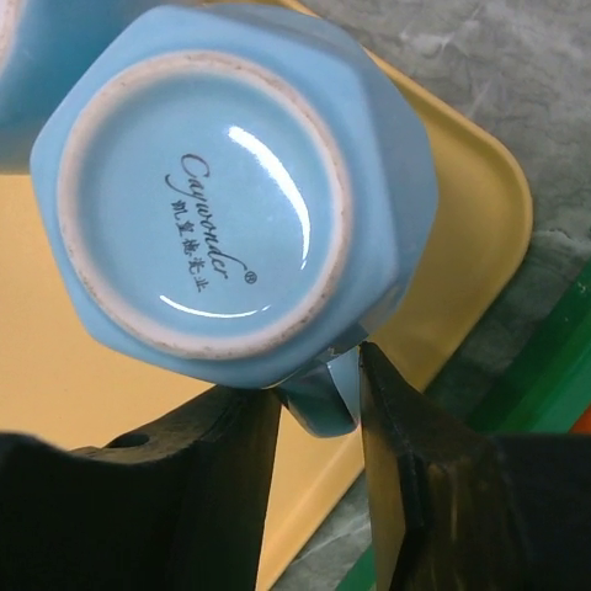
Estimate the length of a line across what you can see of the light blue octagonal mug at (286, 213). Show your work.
Actual span: about 6.2 cm
Opposite edges: (53, 115), (414, 267)
Span in pixels = sqrt((414 - 53)^2 + (267 - 115)^2) = 392 px
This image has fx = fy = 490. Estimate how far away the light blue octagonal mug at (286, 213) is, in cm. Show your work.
Depth = focal length * actual span / span in pixels = 490 * 6.2 / 392 = 7.8 cm
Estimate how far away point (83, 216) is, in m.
0.075
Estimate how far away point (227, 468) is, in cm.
7.5
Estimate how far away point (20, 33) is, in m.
0.092
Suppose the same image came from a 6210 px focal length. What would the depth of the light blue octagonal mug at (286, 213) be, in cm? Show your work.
Depth = focal length * actual span / span in pixels = 6210 * 6.2 / 392 = 98.2 cm
